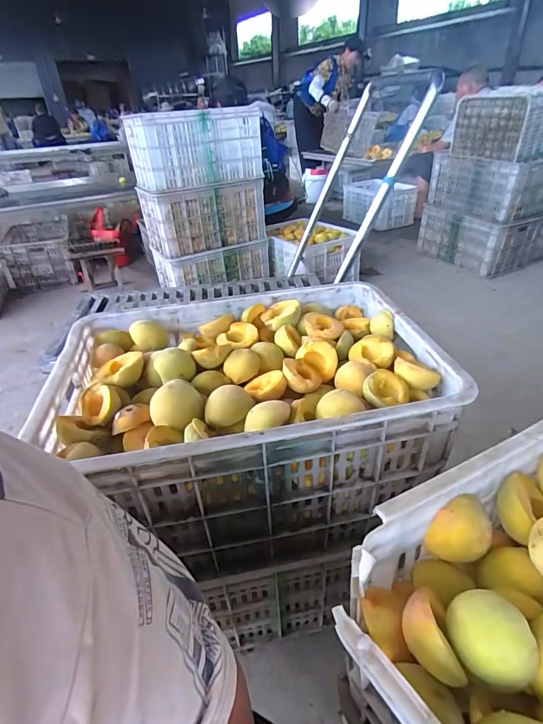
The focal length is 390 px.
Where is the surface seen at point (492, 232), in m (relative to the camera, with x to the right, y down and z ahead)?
(1.122, -0.657, 1.974)

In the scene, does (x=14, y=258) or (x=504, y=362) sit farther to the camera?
(x=14, y=258)

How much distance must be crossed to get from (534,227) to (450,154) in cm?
59.0

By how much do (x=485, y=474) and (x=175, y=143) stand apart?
5.177ft

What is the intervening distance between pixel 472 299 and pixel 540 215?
56.7 centimetres

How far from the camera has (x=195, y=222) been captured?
1.717 m

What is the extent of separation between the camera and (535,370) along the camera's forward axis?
4.929ft

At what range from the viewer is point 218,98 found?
199.4cm

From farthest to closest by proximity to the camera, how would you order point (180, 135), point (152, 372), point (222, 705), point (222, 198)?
point (222, 198) > point (180, 135) > point (152, 372) > point (222, 705)

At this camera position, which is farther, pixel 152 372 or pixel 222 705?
pixel 152 372

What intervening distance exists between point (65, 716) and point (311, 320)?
54.8 cm

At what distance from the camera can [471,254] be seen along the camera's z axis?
2.127m

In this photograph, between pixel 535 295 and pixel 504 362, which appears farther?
pixel 535 295

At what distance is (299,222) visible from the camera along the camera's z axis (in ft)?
6.830

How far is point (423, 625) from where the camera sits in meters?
0.269

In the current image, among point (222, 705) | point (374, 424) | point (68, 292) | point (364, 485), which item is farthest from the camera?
point (68, 292)

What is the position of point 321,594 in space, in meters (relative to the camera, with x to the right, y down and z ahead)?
(0.088, 0.406, 0.680)

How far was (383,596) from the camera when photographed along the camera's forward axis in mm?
326

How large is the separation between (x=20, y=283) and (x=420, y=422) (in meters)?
2.362

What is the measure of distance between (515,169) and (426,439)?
191.8 cm

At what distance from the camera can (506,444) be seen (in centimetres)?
37.8

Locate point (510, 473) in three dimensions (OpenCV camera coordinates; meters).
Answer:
(0.234, 0.110, 0.380)

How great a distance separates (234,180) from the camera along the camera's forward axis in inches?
67.33
